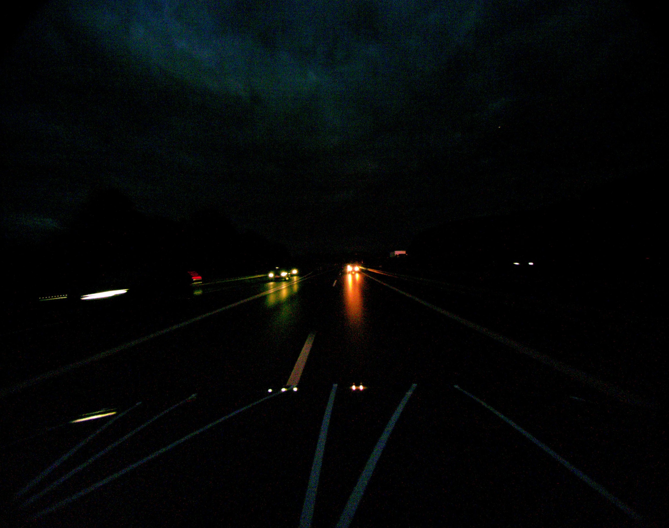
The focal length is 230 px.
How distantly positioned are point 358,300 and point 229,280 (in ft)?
50.5

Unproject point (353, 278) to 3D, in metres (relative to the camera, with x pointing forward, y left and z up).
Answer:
(24.94, -1.87, -1.28)

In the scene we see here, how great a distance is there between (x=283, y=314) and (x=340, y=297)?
410 cm

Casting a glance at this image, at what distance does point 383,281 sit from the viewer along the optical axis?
19.9 meters

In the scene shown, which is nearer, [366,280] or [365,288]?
[365,288]

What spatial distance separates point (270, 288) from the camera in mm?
17360

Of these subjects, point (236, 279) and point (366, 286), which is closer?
point (366, 286)

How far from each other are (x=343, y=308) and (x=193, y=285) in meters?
6.62

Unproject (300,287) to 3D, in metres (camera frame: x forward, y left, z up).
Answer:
(17.70, 2.70, -1.54)

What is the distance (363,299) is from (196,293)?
291 inches

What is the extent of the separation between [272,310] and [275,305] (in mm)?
996

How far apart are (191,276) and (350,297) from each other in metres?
7.26

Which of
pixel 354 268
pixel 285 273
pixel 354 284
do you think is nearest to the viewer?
pixel 354 284

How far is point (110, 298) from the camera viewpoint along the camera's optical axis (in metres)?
6.50

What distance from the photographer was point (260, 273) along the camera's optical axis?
3730 centimetres

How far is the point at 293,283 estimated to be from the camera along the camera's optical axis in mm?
21373

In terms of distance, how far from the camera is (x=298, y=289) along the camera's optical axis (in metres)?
16.4

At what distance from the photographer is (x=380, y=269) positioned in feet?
90.3

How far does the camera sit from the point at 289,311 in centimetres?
864

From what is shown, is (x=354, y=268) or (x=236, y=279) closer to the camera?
(x=236, y=279)

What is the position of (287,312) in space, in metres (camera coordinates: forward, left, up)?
(8.45, 1.73, -1.64)

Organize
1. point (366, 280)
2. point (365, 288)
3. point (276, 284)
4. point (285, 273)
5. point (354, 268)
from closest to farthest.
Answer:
1. point (365, 288)
2. point (276, 284)
3. point (366, 280)
4. point (285, 273)
5. point (354, 268)

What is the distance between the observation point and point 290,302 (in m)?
10.6
